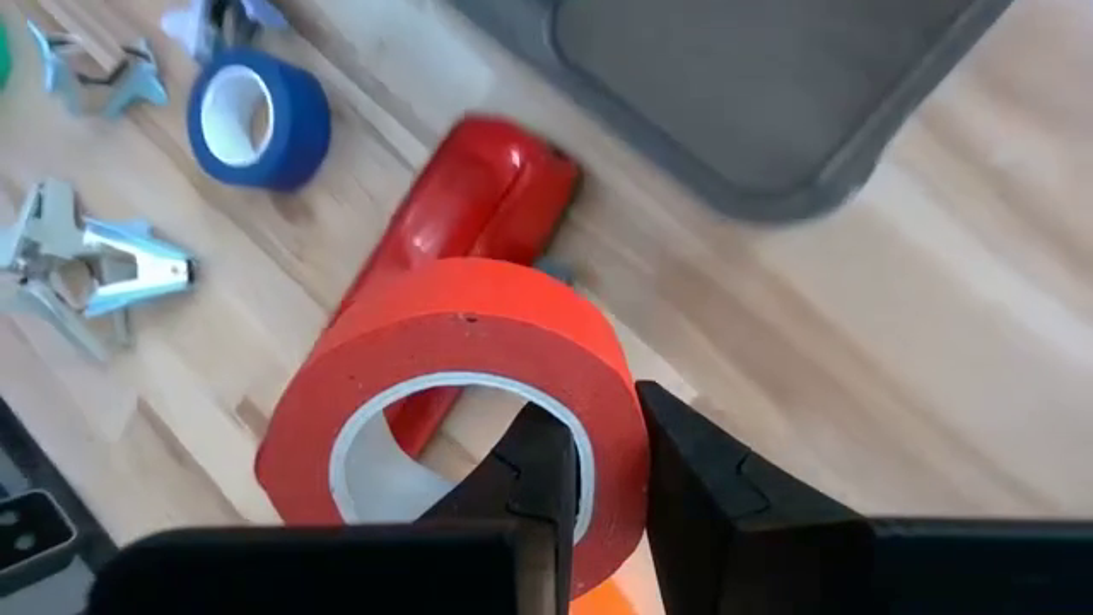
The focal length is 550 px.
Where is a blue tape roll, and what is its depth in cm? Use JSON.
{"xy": [245, 77], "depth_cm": 24.4}
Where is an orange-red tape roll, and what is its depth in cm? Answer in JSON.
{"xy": [475, 315], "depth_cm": 7.8}
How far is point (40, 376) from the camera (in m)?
0.344
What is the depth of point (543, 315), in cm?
8.3
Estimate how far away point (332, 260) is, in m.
0.263
